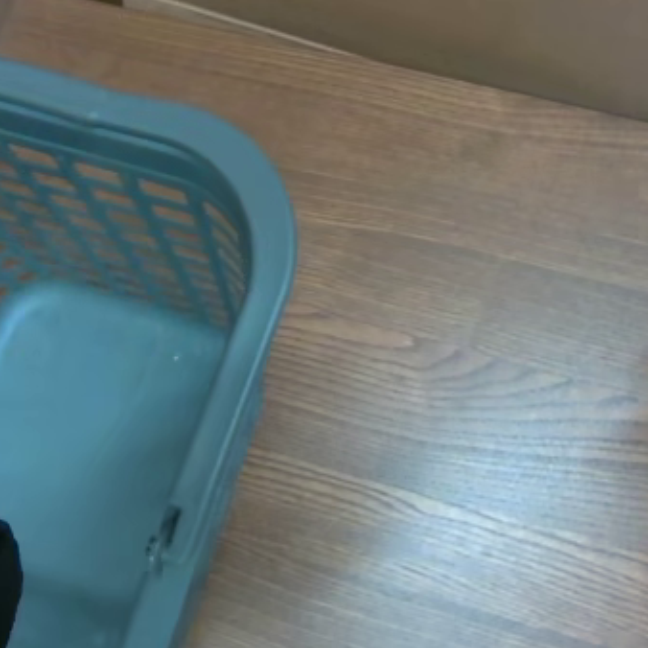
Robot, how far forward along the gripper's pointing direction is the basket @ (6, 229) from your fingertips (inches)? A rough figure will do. Roughly 13 in
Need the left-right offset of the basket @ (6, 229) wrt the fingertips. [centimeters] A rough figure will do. Left: 22 cm
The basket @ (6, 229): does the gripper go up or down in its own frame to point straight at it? Down
